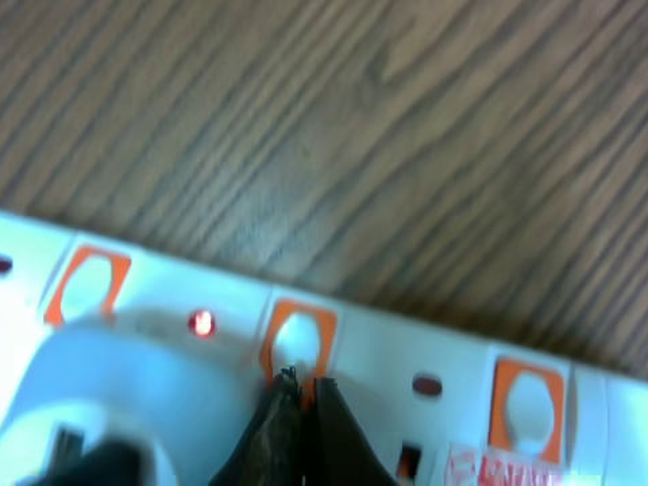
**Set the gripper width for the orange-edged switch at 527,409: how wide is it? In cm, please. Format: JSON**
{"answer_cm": 1.6}

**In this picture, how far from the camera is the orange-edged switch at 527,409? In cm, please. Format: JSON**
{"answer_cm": 9.7}

